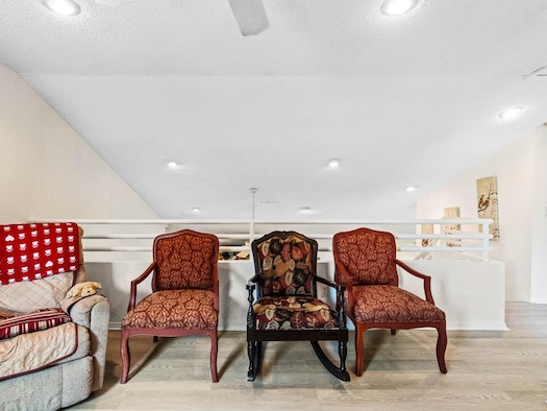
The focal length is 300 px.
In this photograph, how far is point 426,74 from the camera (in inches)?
105

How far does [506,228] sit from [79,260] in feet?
17.5

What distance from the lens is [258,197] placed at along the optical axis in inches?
203

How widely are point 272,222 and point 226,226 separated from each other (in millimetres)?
4223

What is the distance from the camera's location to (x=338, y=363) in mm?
2280

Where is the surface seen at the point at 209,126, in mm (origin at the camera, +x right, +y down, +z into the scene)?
(-702, -857, 3196)

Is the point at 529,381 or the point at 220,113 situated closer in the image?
the point at 529,381

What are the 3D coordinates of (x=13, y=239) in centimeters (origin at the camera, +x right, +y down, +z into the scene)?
(-186, 24, 198)

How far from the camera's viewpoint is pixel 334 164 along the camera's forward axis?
4.08 meters

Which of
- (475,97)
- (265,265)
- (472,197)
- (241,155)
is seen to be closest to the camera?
(265,265)

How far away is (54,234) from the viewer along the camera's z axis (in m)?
2.15

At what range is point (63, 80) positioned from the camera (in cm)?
254

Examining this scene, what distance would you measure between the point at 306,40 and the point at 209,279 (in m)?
1.99

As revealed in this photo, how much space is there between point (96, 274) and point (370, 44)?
121 inches

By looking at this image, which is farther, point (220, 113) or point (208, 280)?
point (220, 113)

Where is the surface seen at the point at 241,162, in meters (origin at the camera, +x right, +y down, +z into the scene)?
(-0.44, -0.57, 3.92)

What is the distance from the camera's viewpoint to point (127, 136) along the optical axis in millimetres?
3281

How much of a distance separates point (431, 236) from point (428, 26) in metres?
1.80

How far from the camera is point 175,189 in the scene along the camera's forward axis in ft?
15.4

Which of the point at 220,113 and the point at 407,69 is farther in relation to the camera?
the point at 220,113

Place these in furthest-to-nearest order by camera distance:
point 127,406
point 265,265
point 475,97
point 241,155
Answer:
point 241,155, point 475,97, point 265,265, point 127,406

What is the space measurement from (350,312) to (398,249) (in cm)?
108

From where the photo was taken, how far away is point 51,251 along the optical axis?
211 cm
